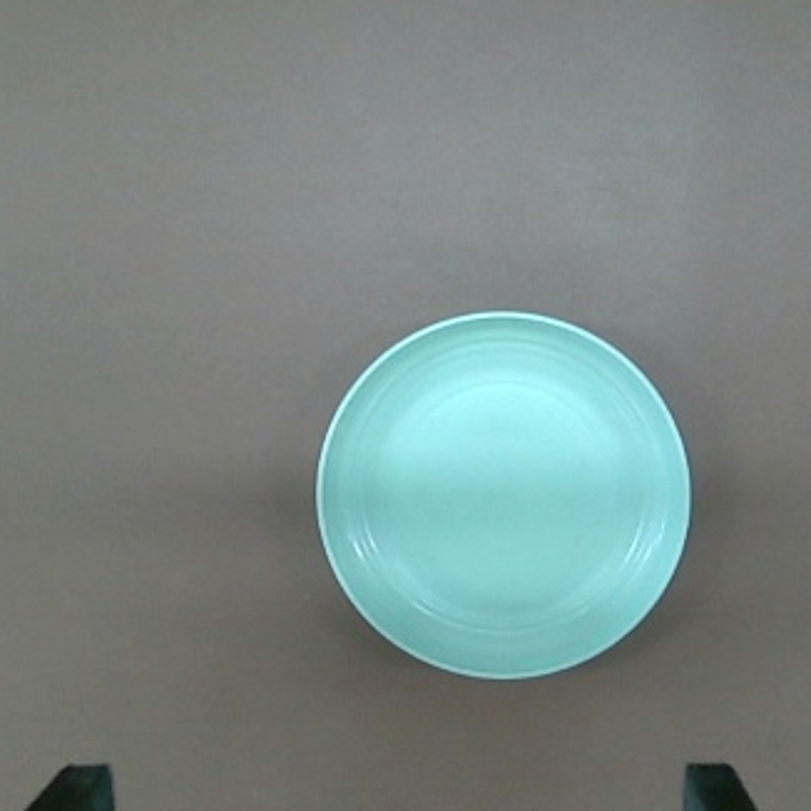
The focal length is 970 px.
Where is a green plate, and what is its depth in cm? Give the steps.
Pixel: (501, 471)
Edge pixels: (317, 496), (687, 496)
Apparent size = 687 − 317 = 370 px
Real size ≈ 19.6 cm
Depth = focal length × real size ÷ apparent size = 970 × 19.6 ÷ 370 = 51.4 cm
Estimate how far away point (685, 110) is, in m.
0.51
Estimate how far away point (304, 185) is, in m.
0.52
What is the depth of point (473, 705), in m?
0.55
